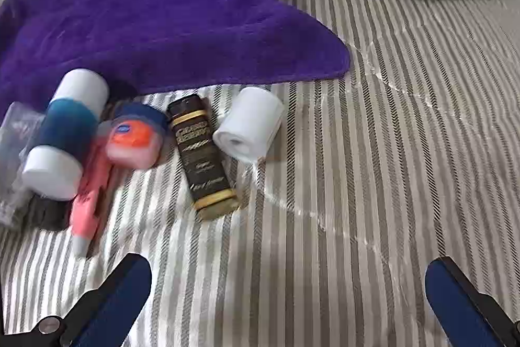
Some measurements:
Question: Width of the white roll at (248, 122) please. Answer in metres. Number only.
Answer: 0.028

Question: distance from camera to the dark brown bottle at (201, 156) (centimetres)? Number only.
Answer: 16.9

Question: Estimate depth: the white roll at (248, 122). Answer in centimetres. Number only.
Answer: 16.2

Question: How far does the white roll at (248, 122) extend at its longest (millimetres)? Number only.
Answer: 42

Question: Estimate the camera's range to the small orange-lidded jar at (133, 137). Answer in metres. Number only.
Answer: 0.166

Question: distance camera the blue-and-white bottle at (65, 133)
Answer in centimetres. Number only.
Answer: 14.7

